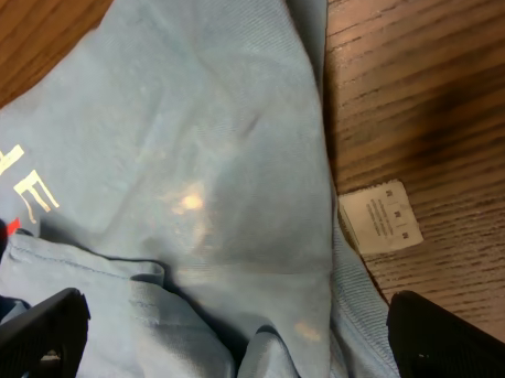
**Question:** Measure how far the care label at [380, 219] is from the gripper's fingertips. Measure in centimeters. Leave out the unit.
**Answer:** 7.1

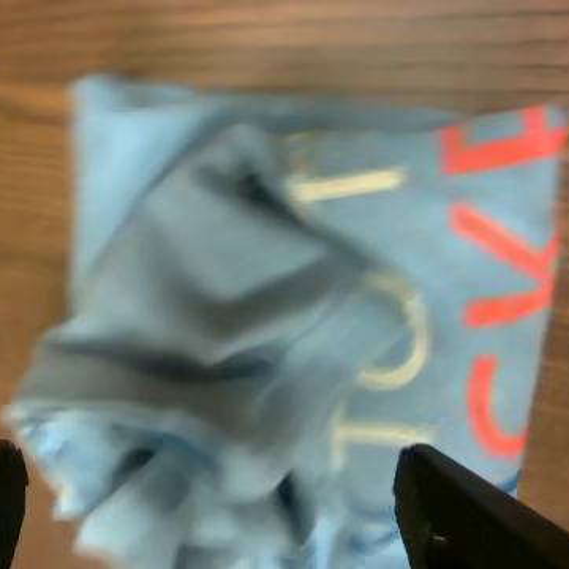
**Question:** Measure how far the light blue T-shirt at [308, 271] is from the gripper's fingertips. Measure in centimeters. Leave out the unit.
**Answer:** 9.9

